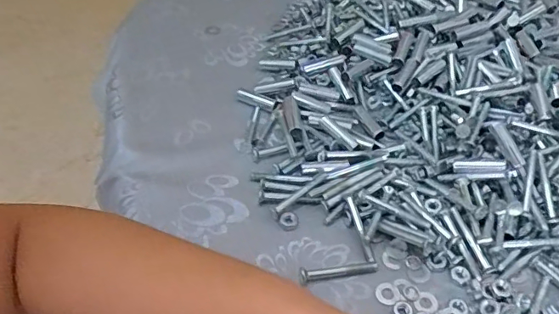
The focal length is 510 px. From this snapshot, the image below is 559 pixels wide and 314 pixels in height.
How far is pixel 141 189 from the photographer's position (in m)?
0.406

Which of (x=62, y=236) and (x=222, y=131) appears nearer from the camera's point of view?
(x=62, y=236)

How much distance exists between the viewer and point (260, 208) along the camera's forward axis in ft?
1.286

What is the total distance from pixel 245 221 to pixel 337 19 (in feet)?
0.861

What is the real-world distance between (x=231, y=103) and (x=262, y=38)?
10.5cm

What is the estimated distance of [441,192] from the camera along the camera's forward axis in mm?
404

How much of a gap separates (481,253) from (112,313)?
253 mm

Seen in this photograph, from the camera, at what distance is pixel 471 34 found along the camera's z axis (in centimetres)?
51.3

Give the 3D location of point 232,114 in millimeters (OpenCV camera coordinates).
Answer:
(-43, -38, 465)

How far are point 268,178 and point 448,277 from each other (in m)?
0.154

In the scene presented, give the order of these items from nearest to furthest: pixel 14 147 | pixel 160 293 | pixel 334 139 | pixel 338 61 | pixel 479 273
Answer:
pixel 160 293 → pixel 479 273 → pixel 334 139 → pixel 338 61 → pixel 14 147

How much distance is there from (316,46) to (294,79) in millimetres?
60

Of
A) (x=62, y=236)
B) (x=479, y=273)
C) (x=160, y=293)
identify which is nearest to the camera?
(x=160, y=293)

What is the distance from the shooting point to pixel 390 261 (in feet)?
1.205

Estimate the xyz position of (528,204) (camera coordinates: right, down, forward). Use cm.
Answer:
(18.7, 3.5, 38.1)

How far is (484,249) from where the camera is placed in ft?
1.203

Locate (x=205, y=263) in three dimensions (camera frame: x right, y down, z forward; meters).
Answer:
(-0.042, 0.061, 0.290)

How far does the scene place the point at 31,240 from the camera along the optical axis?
1.042 ft

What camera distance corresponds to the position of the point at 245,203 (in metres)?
0.398

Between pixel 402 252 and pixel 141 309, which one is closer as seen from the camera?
pixel 141 309

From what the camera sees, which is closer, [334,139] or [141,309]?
[141,309]

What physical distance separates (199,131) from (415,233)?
0.668 ft

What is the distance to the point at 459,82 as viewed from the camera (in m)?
0.473
